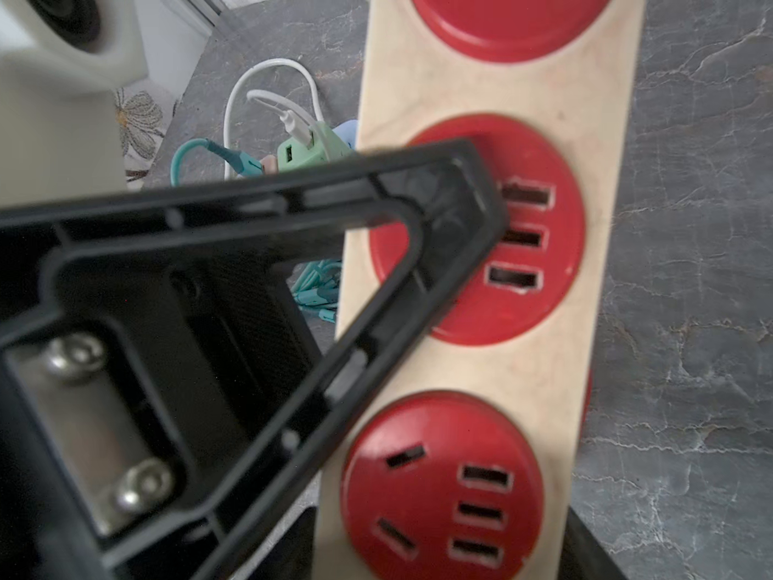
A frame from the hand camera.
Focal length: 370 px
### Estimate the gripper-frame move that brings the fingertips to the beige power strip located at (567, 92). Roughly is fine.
right 2 cm, then up 9 cm, then forward 1 cm

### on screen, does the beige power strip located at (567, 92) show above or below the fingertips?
above

